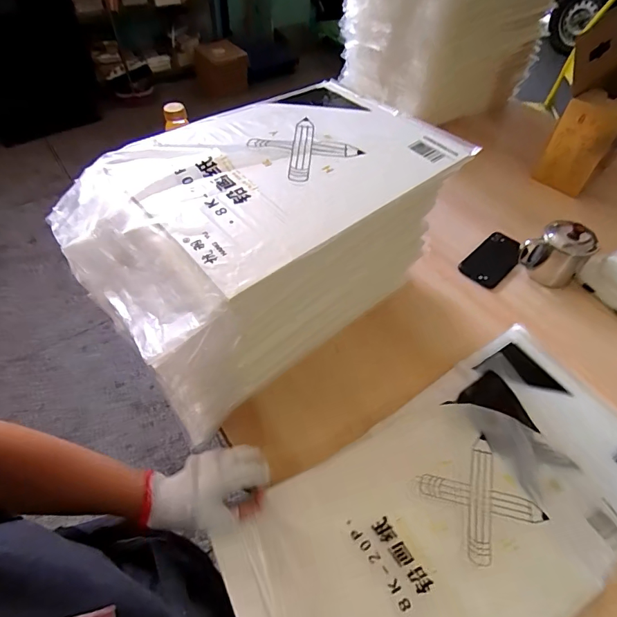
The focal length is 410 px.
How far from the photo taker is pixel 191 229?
0.409 m

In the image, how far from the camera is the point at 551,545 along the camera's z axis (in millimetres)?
460

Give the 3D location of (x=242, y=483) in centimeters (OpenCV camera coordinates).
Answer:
(-7.3, 19.4, 45.2)

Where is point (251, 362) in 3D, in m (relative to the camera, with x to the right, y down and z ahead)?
(-0.071, 0.067, 0.506)

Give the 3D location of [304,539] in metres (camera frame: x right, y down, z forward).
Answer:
(-0.004, 0.255, 0.451)

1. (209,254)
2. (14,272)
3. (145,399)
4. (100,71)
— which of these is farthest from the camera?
(100,71)

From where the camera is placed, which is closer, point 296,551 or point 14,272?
point 296,551

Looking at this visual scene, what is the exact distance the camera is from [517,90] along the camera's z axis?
1.074 metres

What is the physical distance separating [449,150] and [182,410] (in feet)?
1.616

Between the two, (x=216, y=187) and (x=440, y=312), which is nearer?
(x=216, y=187)

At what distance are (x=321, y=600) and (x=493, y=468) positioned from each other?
9.83 inches

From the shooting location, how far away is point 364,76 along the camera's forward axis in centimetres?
106.5

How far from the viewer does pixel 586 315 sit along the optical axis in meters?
0.720

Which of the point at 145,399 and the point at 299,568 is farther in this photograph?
the point at 145,399

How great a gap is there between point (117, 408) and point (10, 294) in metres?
0.684

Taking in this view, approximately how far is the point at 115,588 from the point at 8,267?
1803 mm

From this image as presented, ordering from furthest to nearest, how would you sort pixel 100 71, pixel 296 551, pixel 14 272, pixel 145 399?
pixel 100 71 → pixel 14 272 → pixel 145 399 → pixel 296 551

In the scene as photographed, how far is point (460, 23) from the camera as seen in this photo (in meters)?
0.979

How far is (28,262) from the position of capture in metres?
1.668

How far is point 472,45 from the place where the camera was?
1.017 meters

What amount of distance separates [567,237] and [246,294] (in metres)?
0.609

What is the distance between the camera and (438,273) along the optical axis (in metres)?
0.747

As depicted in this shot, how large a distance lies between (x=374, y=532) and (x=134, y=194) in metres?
0.468
